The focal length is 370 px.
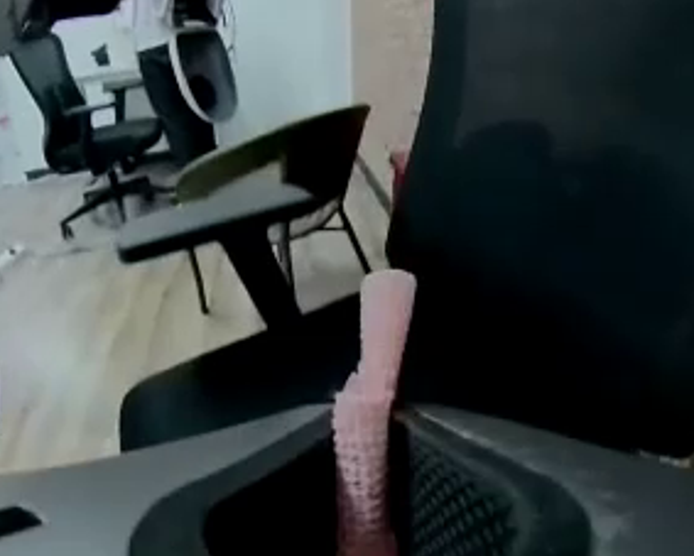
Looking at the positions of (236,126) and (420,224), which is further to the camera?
(236,126)

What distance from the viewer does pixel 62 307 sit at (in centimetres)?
131.6

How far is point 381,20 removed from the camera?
1458mm

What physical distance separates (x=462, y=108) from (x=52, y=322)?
62.12 inches

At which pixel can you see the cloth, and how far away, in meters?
(371, 520), 0.110 meters

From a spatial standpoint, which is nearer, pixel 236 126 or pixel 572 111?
pixel 572 111

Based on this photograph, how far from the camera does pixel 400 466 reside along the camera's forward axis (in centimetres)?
10.9

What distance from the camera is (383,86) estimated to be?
1.596 m

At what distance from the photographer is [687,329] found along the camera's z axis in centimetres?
26.8

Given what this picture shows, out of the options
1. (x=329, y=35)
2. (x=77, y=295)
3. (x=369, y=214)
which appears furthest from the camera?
(x=329, y=35)

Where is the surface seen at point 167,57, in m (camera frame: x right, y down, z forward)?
(-0.825, -0.960, 1.393)

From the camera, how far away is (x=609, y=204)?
0.313m

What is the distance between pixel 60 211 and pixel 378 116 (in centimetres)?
205.6

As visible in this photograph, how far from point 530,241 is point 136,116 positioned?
2.470 m

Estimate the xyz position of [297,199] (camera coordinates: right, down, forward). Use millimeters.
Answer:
(-66, -103, 482)

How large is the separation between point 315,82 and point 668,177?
2.712m

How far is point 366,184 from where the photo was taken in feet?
6.915

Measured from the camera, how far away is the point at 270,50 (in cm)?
234.9
